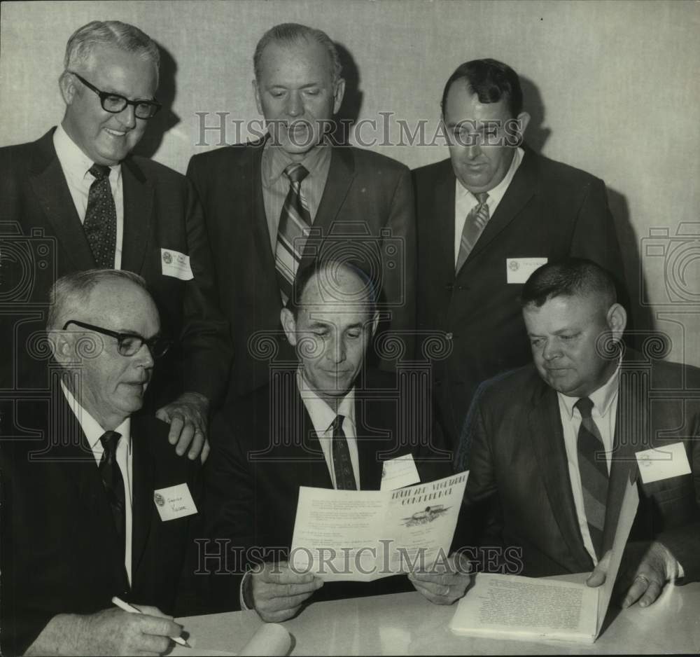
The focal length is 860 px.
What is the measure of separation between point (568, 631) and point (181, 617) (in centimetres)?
123

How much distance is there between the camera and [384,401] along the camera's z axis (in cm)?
307

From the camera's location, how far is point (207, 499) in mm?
3004

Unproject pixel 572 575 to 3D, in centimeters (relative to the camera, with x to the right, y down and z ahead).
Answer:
(78, 86, 302)

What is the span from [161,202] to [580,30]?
167cm

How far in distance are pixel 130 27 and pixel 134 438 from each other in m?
1.40

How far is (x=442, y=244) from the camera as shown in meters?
3.17

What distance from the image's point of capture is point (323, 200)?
10.2 feet

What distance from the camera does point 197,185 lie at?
10.2 ft

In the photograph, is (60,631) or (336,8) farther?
(336,8)

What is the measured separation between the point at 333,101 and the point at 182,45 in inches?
22.1

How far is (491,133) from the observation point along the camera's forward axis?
3.12 metres

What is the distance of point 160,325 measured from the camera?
2957 mm

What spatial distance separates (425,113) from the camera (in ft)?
10.3

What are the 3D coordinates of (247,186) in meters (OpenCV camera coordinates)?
(-0.37, -0.51, 3.10)

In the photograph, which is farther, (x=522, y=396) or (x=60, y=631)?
(x=522, y=396)

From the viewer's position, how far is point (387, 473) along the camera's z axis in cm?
303

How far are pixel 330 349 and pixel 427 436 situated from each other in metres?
0.48

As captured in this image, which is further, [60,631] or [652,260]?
[652,260]

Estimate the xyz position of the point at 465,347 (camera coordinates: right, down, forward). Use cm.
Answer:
(42, 7, 315)

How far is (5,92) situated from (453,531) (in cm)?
212
